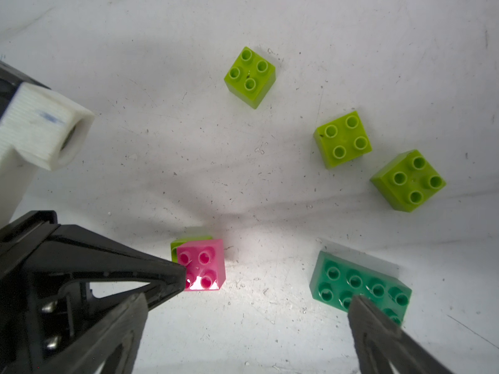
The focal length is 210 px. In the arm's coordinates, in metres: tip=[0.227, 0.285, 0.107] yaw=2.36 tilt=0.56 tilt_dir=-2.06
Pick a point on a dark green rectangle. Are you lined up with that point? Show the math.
Dark green rectangle: pixel (360, 286)
Spot straight below the gripper: (269, 255)
Gap right in the image ≈ 0.069 m
Gap up in the image ≈ -0.012 m
Image right, in the arm's axes = (cos(yaw), sin(yaw)) = (cos(2.36), sin(2.36)) = (-0.710, 0.704)
Image up, in the arm's axes = (-sin(yaw), cos(yaw)) = (-0.704, -0.710)
Move = gap right · image right + gap up · image up = 0.069 · (-0.710, 0.704) + (-0.012) · (-0.704, -0.710) = (-0.041, 0.057) m
Target = tip + move = (0.227, 0.285) + (-0.041, 0.057) = (0.186, 0.342) m
Distance to move = √((-0.041)² + 0.057²) = 0.070 m
Lined up (within 0.02 m)? 0.070 ≥ 0.02, so no
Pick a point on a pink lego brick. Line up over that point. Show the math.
Pink lego brick: pixel (205, 263)
Spot straight below the gripper: (269, 255)
Gap right in the image ≈ -0.042 m
Gap up in the image ≈ 0.002 m
Image right, in the arm's axes = (cos(yaw), sin(yaw)) = (cos(2.36), sin(2.36)) = (-0.710, 0.704)
Image up, in the arm's axes = (-sin(yaw), cos(yaw)) = (-0.704, -0.710)
Move = gap right · image right + gap up · image up = -0.042 · (-0.710, 0.704) + 0.002 · (-0.704, -0.710) = (0.028, -0.031) m
Target = tip + move = (0.227, 0.285) + (0.028, -0.031) = (0.255, 0.254) m
Distance to move = √(0.028² + (-0.031)²) = 0.042 m
Already lined up (within 0.02 m)? 0.042 ≥ 0.02, so no
